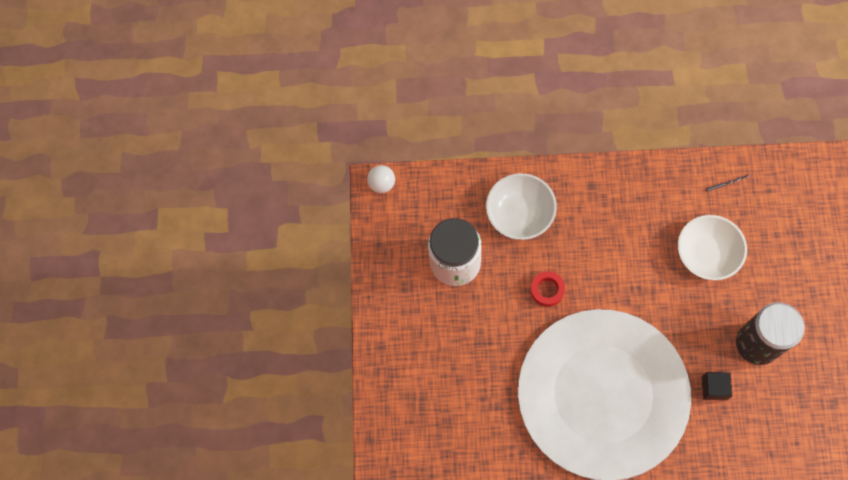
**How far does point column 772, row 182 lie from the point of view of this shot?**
Depth: 1.63 m.

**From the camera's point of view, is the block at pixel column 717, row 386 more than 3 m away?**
no

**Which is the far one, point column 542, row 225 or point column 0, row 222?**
Point column 0, row 222 sits farther back.

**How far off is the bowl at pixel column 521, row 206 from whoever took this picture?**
The bowl at pixel column 521, row 206 sits about 1.63 m away.

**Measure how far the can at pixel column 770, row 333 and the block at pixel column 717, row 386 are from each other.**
roughly 0.12 m

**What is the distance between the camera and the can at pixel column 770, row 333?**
It's roughly 1.43 m from the lens.

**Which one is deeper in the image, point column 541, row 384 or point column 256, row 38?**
Point column 256, row 38 is more distant.

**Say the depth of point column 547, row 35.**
2.70 m or so.

